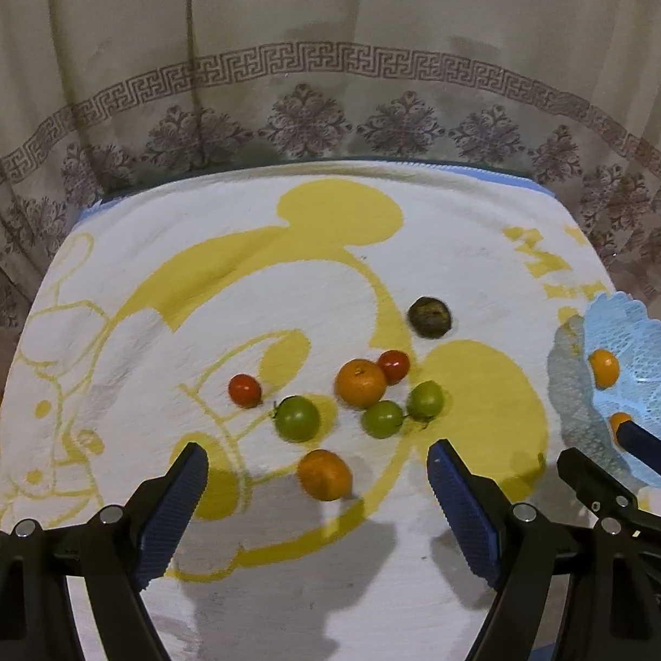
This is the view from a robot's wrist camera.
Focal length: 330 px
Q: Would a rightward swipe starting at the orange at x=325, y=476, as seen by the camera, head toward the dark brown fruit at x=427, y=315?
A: Yes
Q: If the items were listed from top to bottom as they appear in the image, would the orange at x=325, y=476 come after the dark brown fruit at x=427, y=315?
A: Yes
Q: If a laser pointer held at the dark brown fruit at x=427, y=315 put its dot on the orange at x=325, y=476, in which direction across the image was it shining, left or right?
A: Left
